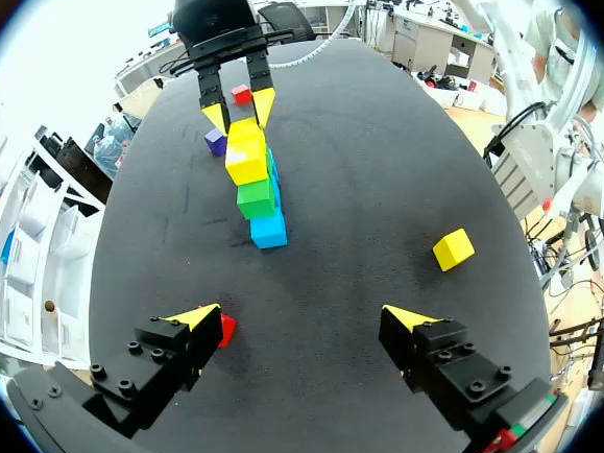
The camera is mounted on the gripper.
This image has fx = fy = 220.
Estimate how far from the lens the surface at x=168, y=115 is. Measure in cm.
roughly 40.9cm

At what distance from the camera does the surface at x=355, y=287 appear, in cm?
roughly 20.2cm

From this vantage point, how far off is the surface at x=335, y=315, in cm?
roughly 19.2cm

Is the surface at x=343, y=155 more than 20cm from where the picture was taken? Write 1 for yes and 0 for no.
1

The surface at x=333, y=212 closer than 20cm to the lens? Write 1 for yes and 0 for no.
0

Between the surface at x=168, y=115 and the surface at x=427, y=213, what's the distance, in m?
roughly 0.562m

